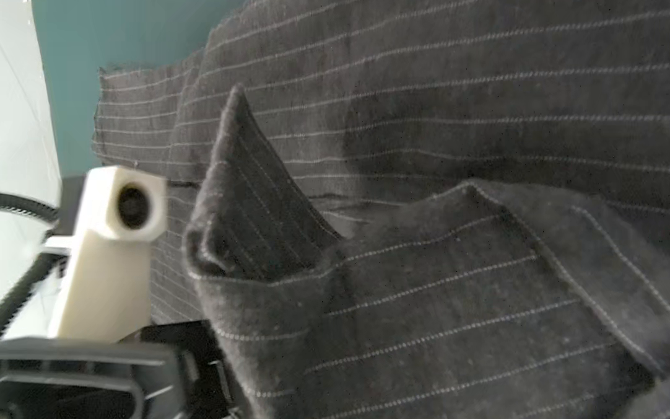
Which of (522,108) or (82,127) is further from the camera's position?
(82,127)

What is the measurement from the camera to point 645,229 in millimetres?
125

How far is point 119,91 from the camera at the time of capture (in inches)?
14.63

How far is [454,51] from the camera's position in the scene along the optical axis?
14.7cm

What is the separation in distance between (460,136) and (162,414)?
0.425 feet

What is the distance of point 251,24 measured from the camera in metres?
0.210

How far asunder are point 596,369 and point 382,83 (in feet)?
0.359

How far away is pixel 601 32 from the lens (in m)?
0.124

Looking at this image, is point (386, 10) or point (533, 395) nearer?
point (533, 395)

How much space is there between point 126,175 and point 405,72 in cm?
11.7

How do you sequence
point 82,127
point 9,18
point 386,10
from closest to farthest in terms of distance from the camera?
1. point 386,10
2. point 82,127
3. point 9,18

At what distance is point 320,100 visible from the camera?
0.624ft

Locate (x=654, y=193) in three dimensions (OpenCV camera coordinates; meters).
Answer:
(0.081, -0.004, 0.123)

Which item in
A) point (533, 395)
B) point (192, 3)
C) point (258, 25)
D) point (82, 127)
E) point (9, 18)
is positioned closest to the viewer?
point (533, 395)

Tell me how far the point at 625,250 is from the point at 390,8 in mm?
107

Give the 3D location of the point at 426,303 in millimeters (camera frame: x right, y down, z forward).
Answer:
(23, 23, 113)

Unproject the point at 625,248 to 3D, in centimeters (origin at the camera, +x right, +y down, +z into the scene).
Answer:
(6.7, 0.9, 10.9)

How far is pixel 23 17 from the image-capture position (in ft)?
1.824

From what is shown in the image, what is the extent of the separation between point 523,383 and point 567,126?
69 mm

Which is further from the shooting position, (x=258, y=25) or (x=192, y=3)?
(x=192, y=3)

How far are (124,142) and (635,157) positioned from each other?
0.378 metres

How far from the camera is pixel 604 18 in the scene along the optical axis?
0.406 ft

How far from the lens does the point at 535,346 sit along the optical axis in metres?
0.109
